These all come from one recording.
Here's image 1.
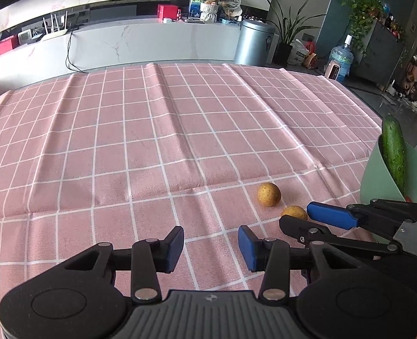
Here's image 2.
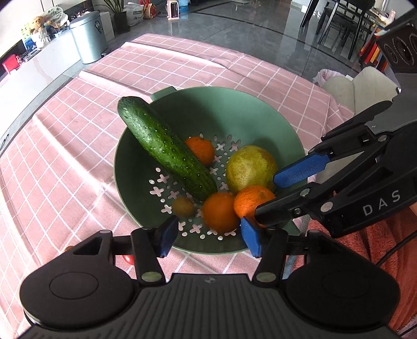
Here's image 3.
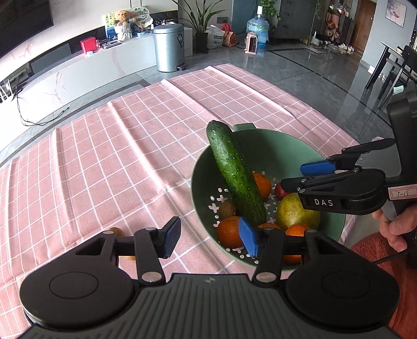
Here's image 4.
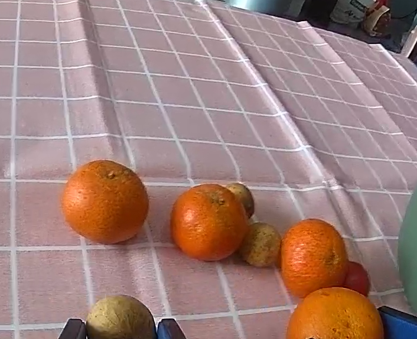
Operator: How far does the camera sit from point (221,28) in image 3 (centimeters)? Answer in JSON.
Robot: {"result_cm": 184.7}
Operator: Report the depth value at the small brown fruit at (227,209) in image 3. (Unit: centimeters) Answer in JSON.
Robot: {"result_cm": 25.6}
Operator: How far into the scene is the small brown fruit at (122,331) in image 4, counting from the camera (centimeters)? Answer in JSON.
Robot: {"result_cm": 13.4}
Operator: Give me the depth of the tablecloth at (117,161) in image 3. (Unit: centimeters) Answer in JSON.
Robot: {"result_cm": 33.2}
